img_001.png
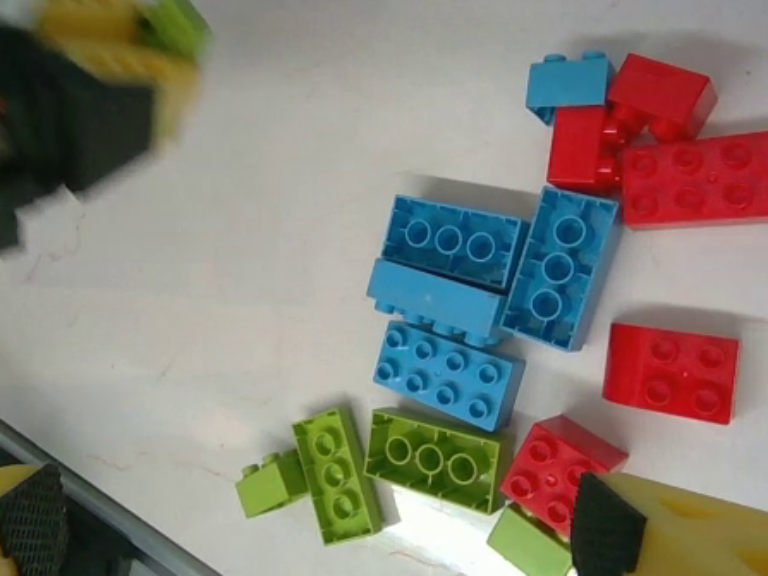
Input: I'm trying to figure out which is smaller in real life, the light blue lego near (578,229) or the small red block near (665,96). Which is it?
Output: small red block
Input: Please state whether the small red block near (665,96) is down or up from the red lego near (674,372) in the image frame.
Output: up
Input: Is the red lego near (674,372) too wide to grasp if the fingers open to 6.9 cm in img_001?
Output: no
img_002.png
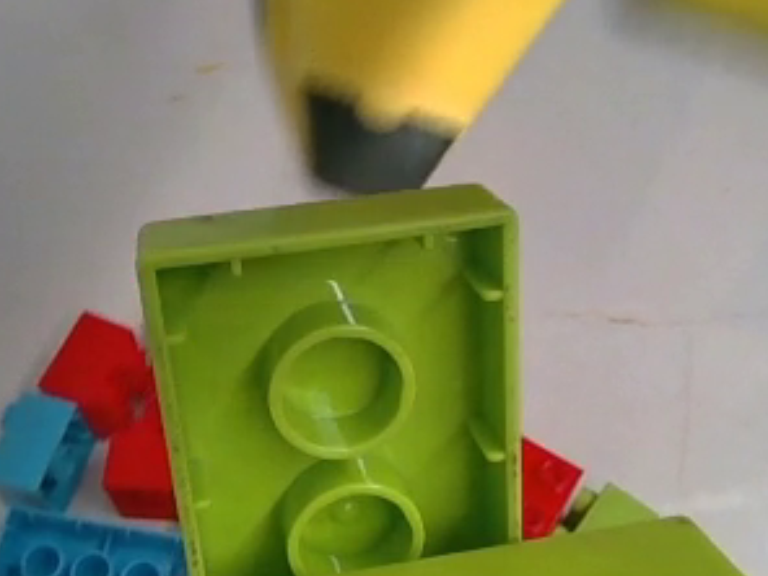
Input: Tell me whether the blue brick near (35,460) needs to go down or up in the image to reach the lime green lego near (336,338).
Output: up
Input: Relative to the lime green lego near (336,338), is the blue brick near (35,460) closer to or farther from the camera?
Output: farther
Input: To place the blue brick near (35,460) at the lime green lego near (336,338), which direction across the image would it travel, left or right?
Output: right
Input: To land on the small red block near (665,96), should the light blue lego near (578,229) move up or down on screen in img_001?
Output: up
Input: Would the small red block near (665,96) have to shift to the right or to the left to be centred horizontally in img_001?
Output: left
